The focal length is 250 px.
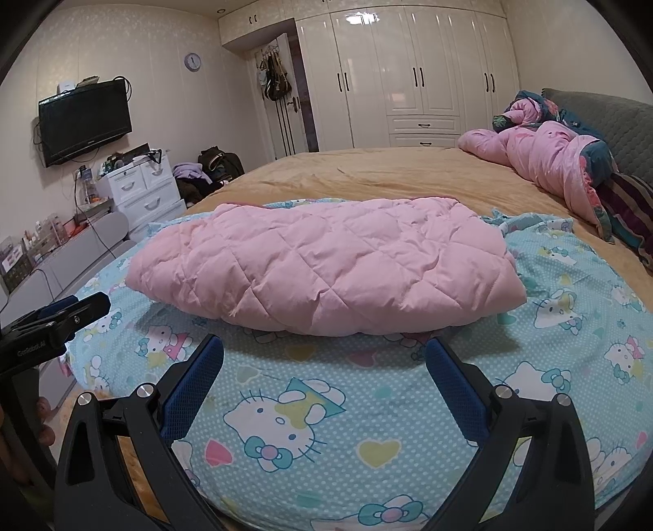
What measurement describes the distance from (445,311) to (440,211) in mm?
213

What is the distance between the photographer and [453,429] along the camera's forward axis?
0.570 ft

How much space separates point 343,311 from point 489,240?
19.4cm

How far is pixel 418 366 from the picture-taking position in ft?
0.80

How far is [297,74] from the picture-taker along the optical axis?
2237 millimetres

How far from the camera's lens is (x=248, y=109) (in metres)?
2.79

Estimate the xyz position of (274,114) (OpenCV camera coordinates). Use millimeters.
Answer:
(-690, -2078, 2875)

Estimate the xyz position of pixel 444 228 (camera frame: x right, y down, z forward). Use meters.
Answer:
(0.162, -0.053, 0.310)

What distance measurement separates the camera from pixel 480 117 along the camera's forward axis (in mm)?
1882

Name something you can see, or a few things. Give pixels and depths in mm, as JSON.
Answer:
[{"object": "light blue cartoon-cat sheet", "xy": [335, 413], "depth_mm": 219}, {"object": "pink quilted padded garment", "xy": [323, 266], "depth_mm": 291}]

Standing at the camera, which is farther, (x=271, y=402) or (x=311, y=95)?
(x=311, y=95)

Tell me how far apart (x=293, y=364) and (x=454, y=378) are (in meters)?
0.23

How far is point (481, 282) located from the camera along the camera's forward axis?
0.22 meters

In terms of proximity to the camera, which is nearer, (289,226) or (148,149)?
(289,226)

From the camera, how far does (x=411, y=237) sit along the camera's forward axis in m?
0.31

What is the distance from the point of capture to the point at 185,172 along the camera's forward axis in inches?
64.85

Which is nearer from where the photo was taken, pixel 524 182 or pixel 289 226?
pixel 289 226

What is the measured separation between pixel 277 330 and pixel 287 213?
0.21 meters
